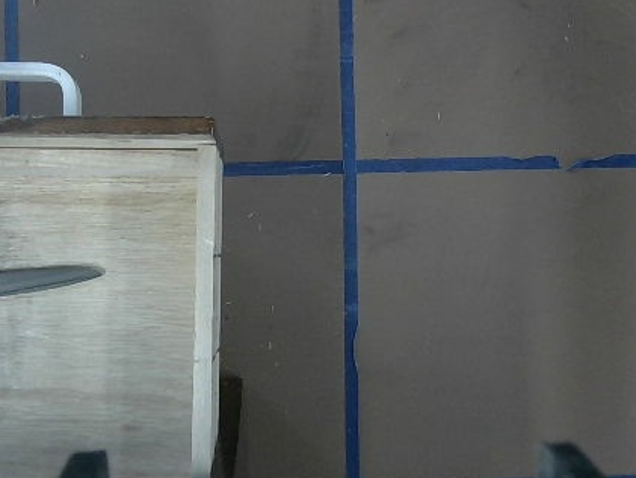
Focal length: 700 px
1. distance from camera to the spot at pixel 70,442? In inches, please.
15.1 in
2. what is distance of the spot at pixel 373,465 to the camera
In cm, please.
53.1 cm
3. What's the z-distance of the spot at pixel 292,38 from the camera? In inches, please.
19.8 in
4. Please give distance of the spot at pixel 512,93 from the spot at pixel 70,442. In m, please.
0.380 m
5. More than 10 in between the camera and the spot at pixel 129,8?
Yes
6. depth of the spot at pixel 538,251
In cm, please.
53.1 cm
